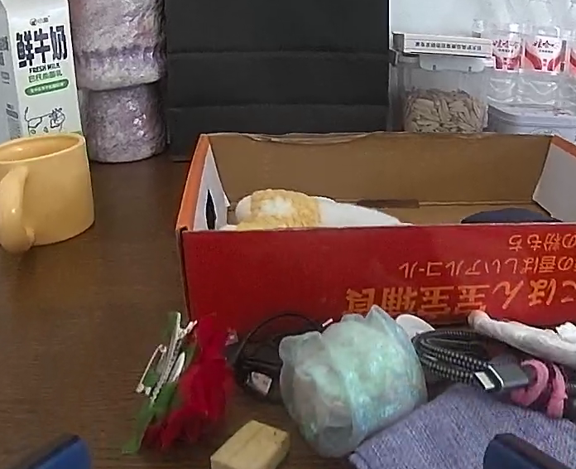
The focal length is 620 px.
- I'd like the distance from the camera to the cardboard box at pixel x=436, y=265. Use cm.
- 33.5 cm.
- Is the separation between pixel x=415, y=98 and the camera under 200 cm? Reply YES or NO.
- YES.
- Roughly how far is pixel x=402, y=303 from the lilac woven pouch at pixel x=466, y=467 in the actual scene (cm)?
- 13.7 cm.
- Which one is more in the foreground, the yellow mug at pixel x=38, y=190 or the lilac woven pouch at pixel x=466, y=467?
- The lilac woven pouch.
